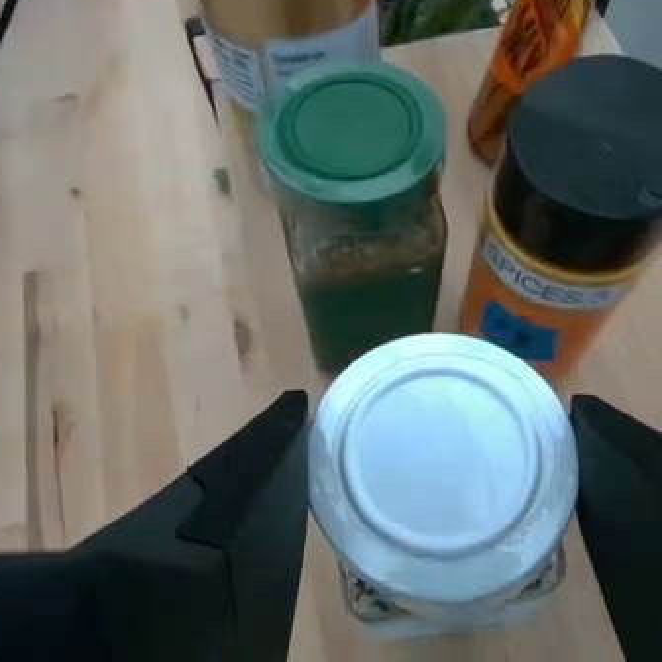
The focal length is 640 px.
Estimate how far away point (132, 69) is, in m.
0.50
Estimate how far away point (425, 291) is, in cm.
18.5
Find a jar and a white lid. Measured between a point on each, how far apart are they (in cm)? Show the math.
Jar: pixel (350, 130), depth ≈ 14.6 cm
White lid: pixel (442, 446), depth ≈ 10.1 cm
Difference in the image plane ≈ 6.5 cm
Depth difference = 14.6 − 10.1 = 4.5 cm
Distance = √(difference in the image plane² + depth difference²) = √(6.5² + 4.5²) = 7.9 cm
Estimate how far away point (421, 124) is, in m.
0.15
